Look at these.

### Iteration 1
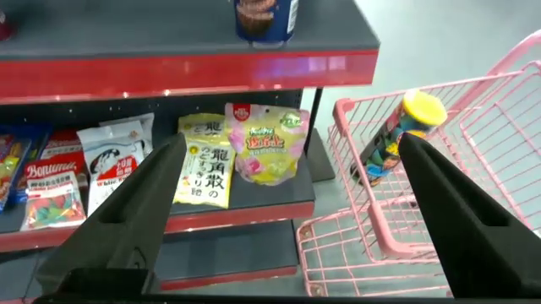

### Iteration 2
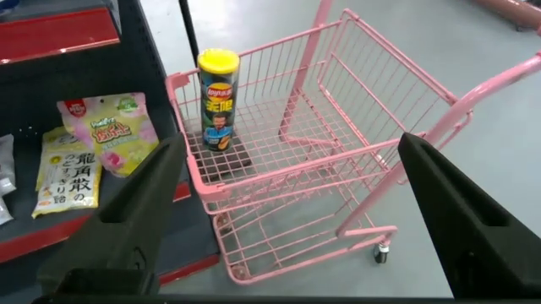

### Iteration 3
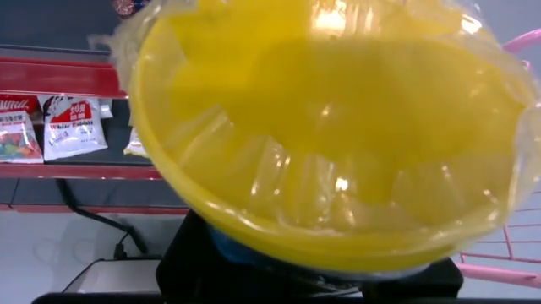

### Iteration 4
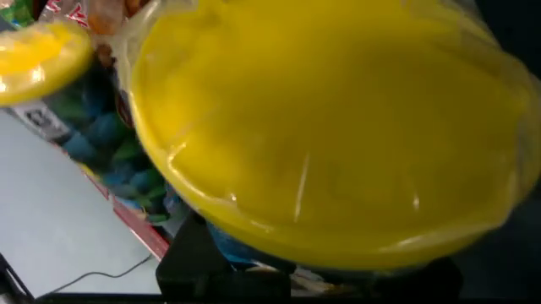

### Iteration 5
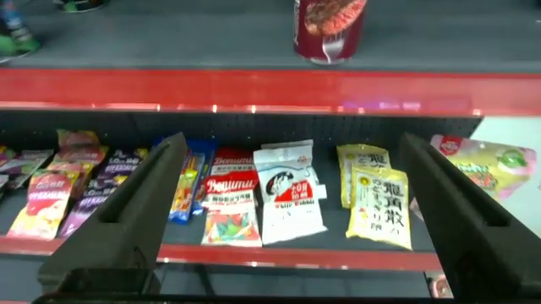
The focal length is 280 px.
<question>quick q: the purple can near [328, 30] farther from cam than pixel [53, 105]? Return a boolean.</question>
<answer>False</answer>
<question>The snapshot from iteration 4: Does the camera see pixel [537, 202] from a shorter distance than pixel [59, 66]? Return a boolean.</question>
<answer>False</answer>
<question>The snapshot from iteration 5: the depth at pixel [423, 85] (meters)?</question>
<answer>0.265</answer>
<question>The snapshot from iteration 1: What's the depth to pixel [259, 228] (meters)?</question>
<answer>1.023</answer>
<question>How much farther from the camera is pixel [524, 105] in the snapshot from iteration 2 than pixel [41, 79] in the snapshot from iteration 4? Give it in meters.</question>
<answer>1.452</answer>
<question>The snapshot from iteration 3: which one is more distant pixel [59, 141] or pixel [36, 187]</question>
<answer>pixel [36, 187]</answer>
